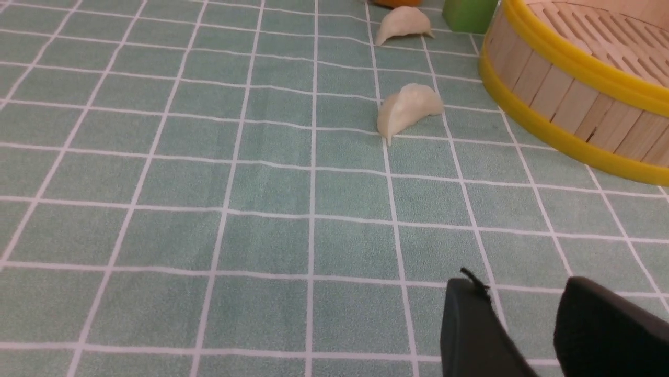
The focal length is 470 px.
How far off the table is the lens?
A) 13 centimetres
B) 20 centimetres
B
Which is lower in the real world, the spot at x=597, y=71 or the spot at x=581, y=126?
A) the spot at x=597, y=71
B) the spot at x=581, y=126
B
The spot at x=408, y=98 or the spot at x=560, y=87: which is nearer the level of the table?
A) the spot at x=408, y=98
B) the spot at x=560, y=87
A
